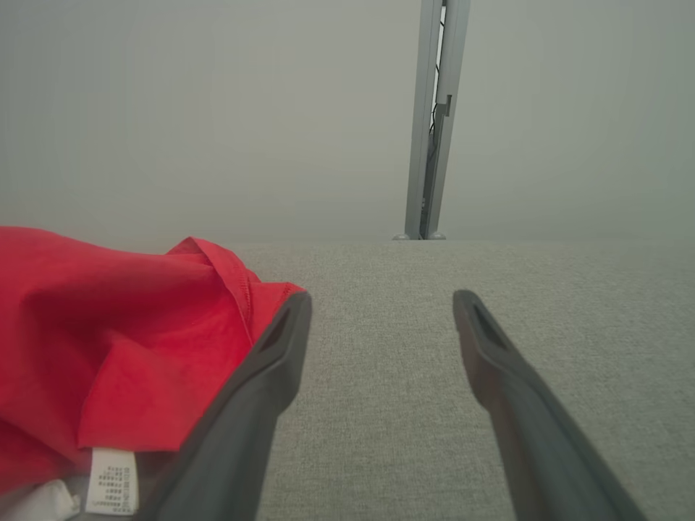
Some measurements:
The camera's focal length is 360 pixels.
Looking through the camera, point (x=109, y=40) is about 58.1cm away.
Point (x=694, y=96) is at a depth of 56.0cm.
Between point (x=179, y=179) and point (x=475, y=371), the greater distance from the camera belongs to point (x=179, y=179).
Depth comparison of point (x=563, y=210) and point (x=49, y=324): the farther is point (x=563, y=210).
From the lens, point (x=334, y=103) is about 61.3cm away.
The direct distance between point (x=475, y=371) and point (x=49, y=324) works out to 19.5cm.
